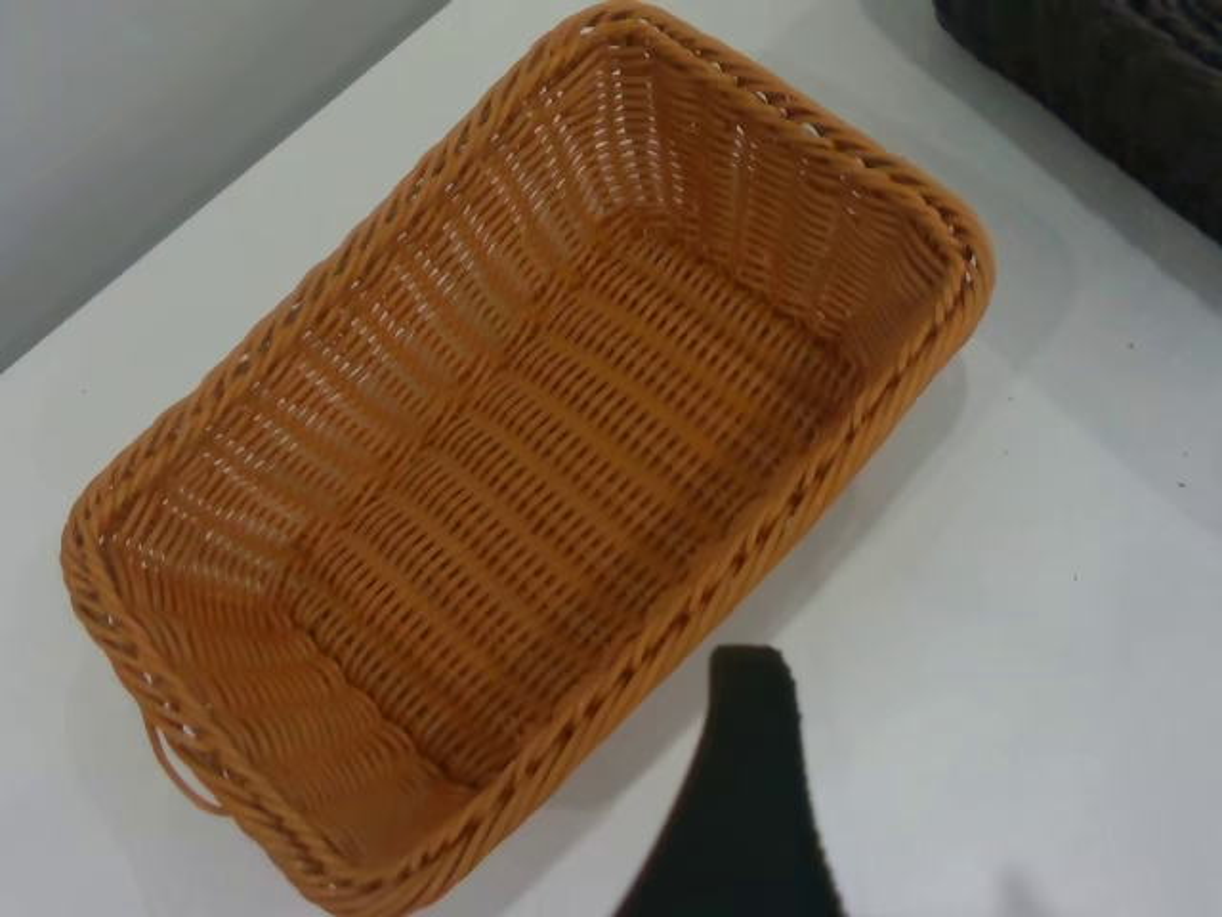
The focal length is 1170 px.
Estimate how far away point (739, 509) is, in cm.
50.9
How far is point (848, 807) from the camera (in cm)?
46.2
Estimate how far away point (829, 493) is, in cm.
40.6
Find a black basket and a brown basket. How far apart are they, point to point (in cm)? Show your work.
Black basket: pixel (1127, 71), depth: about 45.1 cm
Brown basket: pixel (392, 568), depth: about 53.9 cm
Gap across the image: about 35.8 cm
Depth gap = 53.9 - 45.1 = 8.8 cm
Total distance = sqrt(gap across the image^2 + depth gap^2) = sqrt(35.8^2 + 8.8^2) = 36.9 cm
